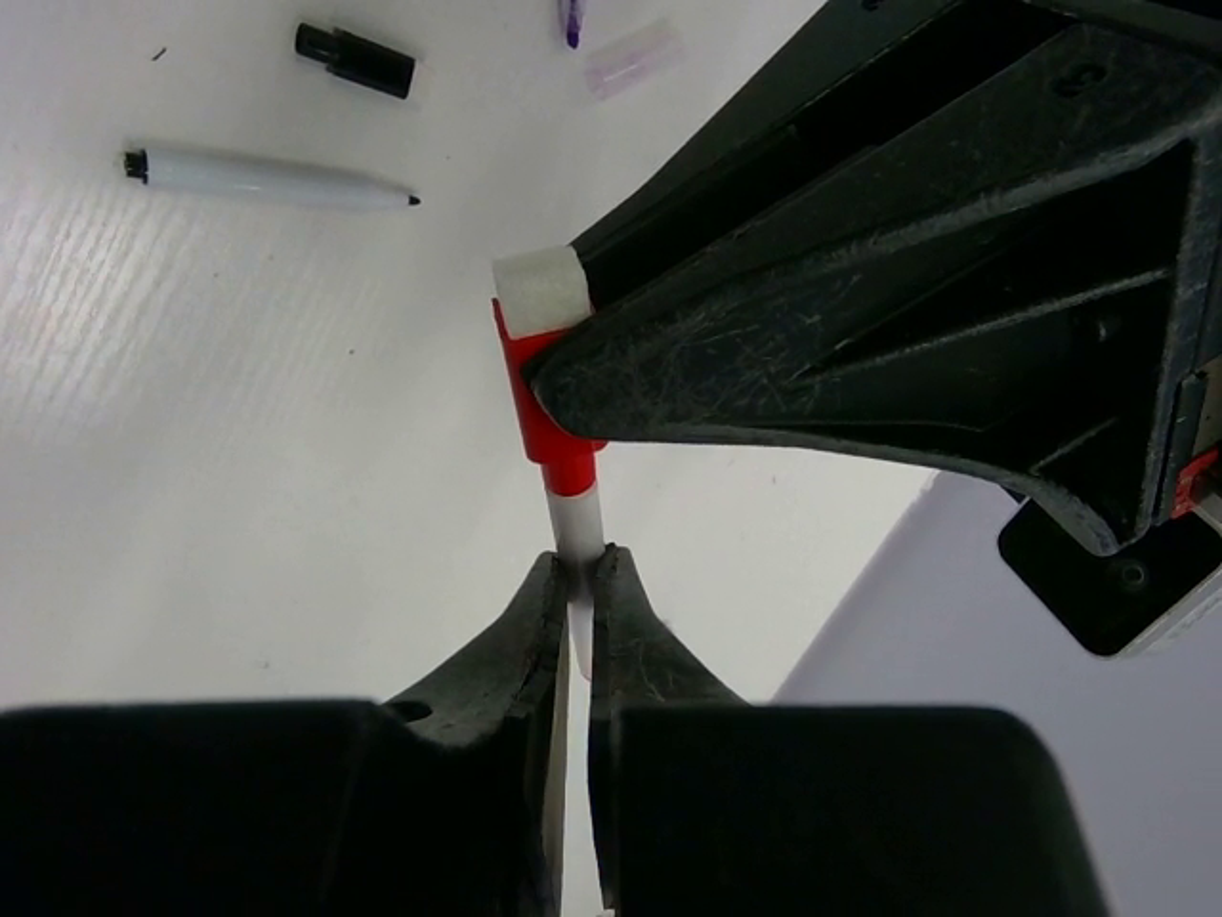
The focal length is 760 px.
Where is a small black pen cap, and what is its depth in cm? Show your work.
Location: (350, 56)
Edge pixels: (297, 37), (411, 80)
Apparent size = sqrt((411 - 297)^2 + (80 - 37)^2) = 122 px
Real size ≈ 3.4 cm
Depth = focal length * real size / apparent size = 760 * 3.4 / 122 = 21.2 cm
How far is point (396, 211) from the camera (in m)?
0.265
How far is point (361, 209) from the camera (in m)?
0.257
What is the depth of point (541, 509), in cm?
38.1
